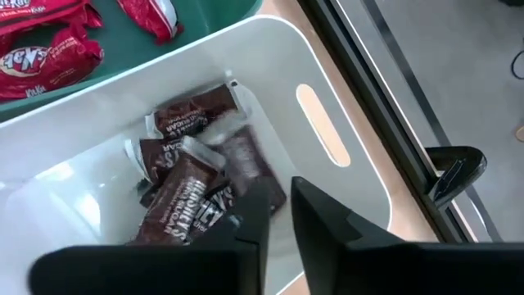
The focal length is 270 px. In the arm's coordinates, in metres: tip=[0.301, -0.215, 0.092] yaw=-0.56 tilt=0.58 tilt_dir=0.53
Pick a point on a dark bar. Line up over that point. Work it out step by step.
Dark bar: pixel (245, 156)
Where the gripper would land: (237, 189)
Gap right in the picture ≈ 0.003 m
Gap up in the picture ≈ 0.024 m
Picture right, in the arm's axes = (cos(yaw), sin(yaw)) = (cos(-0.56), sin(-0.56)) = (0.847, -0.531)
Picture up, in the arm's axes = (-sin(yaw), cos(yaw)) = (0.531, 0.847)
Move = gap right * picture right + gap up * picture up = 0.003 * (0.847, -0.531) + 0.024 * (0.531, 0.847) = (0.015, 0.019) m
Target = tip + move = (0.301, -0.215) + (0.015, 0.019) = (0.316, -0.196) m
Distance to move = sqrt(0.015^2 + 0.019^2) = 0.024 m
Already lined up (within 0.02 m)? 0.024 >= 0.02, so no
